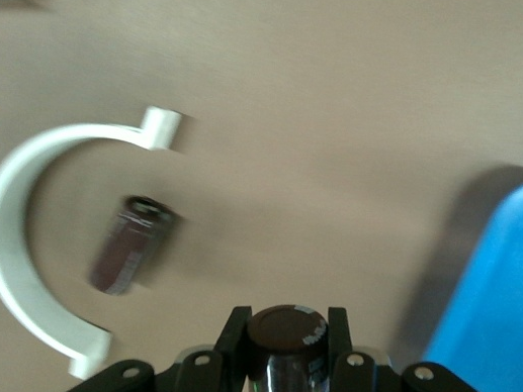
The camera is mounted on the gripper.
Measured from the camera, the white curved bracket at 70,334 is 27.4 cm away.
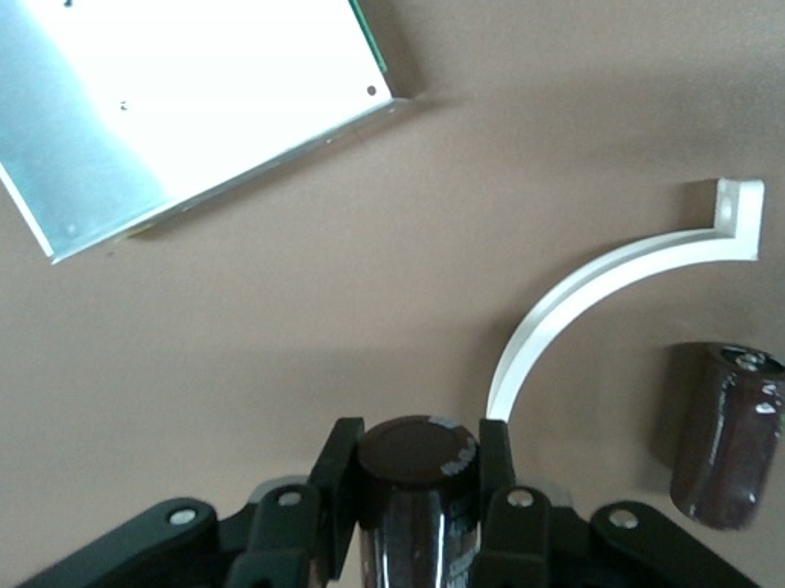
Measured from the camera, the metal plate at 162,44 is 17.7 cm away.
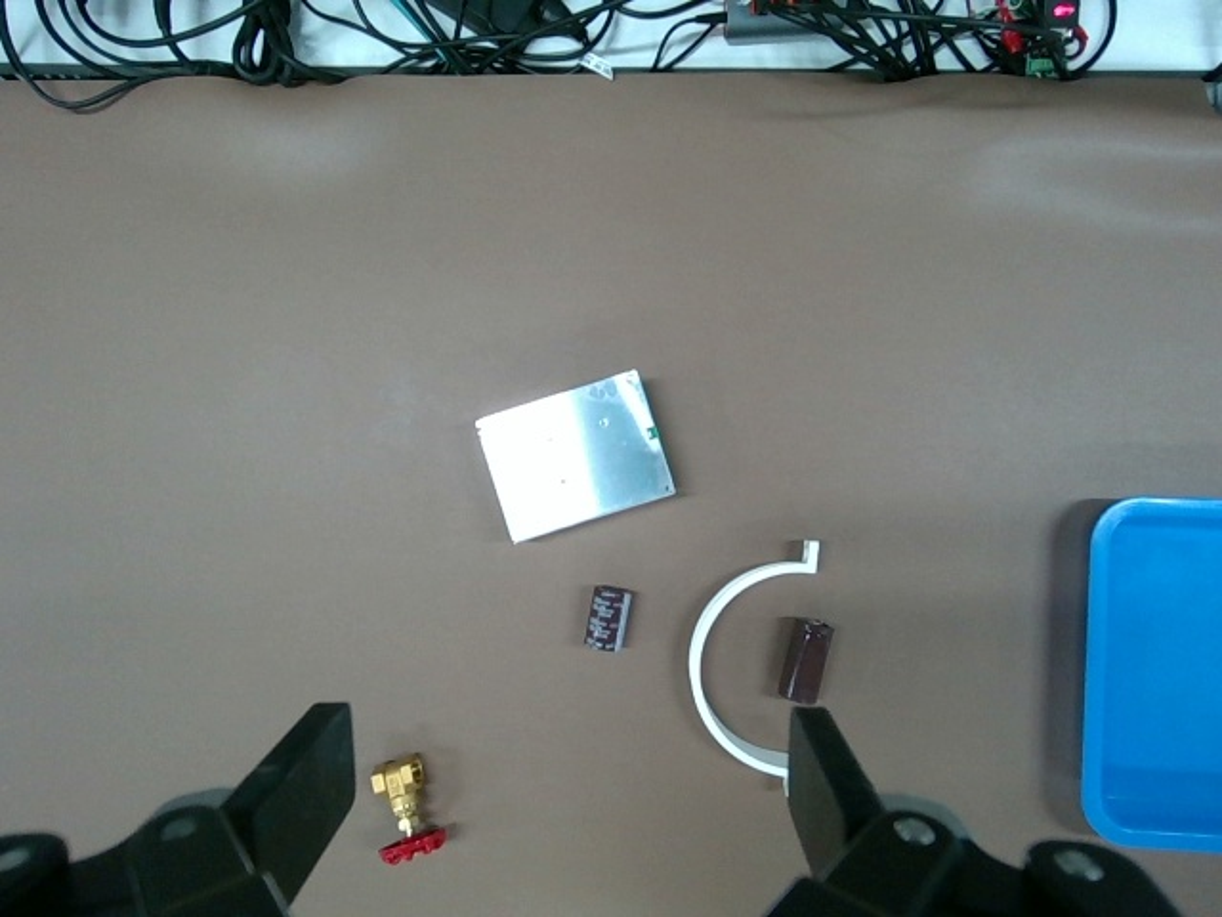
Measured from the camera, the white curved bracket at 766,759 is 57.5 cm away.
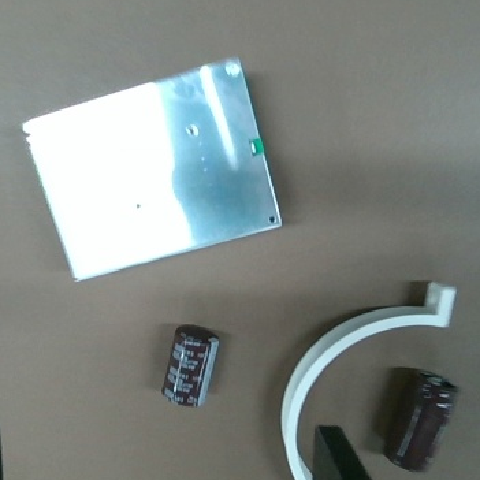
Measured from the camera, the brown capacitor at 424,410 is 34.1 cm away.
